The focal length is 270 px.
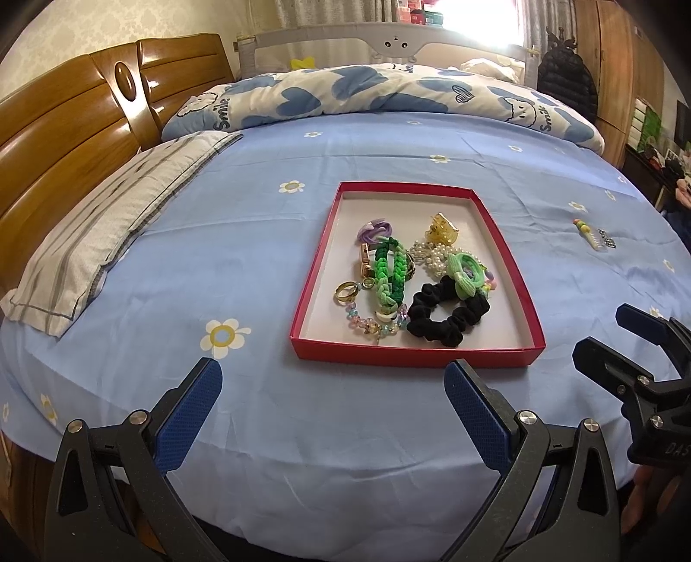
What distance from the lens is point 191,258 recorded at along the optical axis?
329 mm

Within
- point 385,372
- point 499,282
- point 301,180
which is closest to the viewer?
point 385,372

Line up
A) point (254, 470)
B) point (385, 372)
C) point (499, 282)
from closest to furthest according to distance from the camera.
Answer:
1. point (254, 470)
2. point (385, 372)
3. point (499, 282)

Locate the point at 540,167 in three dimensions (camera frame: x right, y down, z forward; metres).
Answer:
(0.540, -0.305, 0.486)

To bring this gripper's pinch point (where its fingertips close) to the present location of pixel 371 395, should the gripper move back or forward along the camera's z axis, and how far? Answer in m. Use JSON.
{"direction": "forward", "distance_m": 0.057}

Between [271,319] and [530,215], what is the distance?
42.6 cm

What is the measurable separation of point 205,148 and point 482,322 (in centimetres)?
74.3

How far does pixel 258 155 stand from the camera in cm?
58.0

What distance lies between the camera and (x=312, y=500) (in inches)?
5.36

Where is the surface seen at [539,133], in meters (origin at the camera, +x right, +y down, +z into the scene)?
(0.809, -0.595, 0.683)

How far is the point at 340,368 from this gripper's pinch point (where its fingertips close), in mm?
82

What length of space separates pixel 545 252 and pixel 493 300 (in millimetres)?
154

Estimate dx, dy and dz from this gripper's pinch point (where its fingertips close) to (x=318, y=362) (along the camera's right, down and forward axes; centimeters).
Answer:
(-1.2, 2.8, 7.9)

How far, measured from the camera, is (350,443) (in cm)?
16.3

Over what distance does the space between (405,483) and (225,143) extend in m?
0.846

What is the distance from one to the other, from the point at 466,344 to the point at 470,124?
2.757ft

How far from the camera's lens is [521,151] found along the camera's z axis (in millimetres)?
554

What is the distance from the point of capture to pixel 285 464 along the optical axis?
0.508 ft

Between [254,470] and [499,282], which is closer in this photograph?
[254,470]

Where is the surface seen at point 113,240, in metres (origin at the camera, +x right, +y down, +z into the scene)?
(-0.388, -0.080, 0.348)

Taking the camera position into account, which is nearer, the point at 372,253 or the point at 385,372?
the point at 385,372

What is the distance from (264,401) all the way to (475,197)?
0.382 meters

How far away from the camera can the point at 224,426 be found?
175 millimetres

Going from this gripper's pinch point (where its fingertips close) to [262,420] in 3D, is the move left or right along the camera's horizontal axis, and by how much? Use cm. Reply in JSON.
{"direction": "left", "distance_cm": 5.3}

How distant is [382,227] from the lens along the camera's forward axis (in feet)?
1.095

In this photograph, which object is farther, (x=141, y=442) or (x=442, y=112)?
(x=442, y=112)

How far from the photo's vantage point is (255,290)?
275 mm
